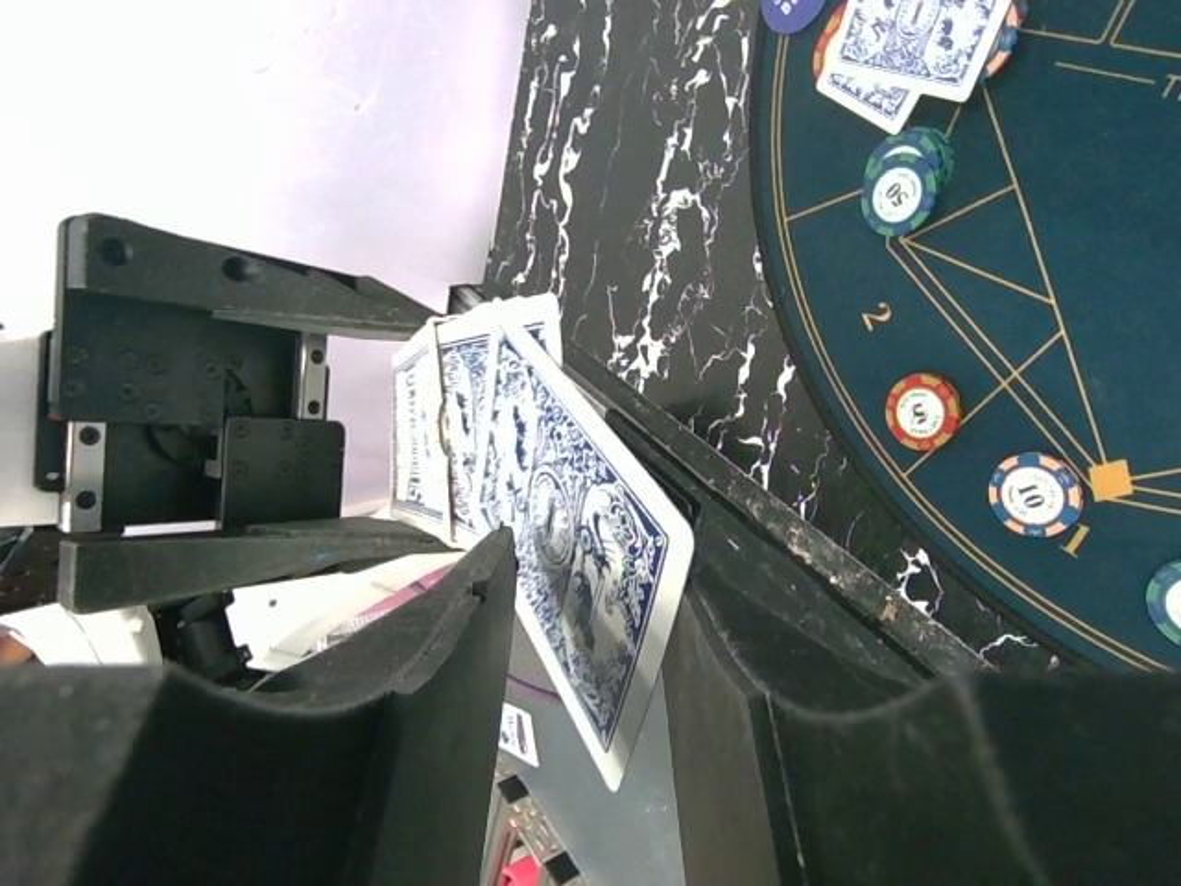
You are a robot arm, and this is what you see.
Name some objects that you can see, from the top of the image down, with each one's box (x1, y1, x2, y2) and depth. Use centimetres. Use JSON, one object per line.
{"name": "green poker chip", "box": [871, 127, 954, 190], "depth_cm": 35.0}
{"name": "green poker chip", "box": [862, 151, 941, 236], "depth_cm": 36.1}
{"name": "red poker chip", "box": [886, 373, 963, 450], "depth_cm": 38.0}

